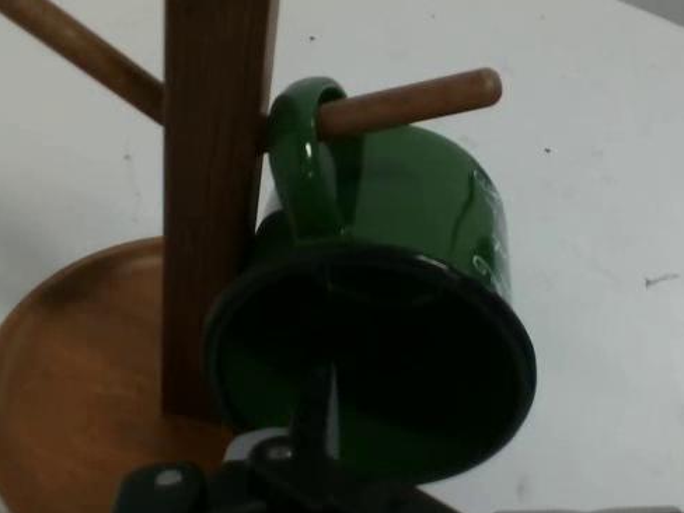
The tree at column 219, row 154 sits 209 millimeters from the camera.
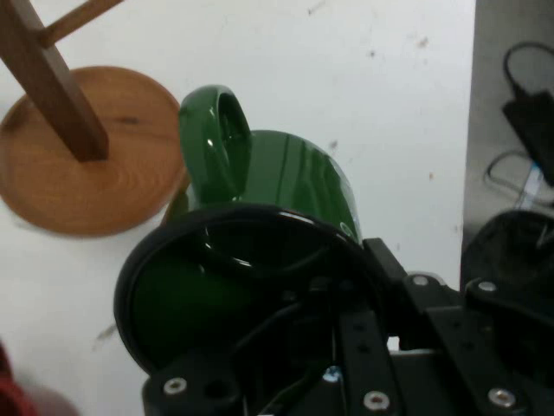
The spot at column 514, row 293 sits 144 millimeters from the camera.
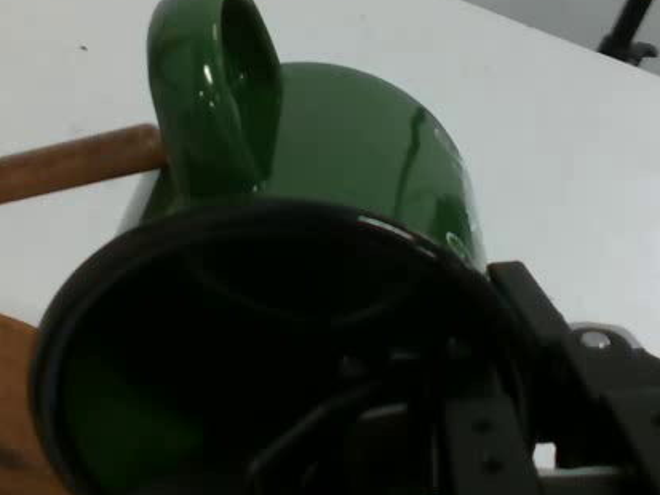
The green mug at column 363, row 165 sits 167 millimeters from the camera.
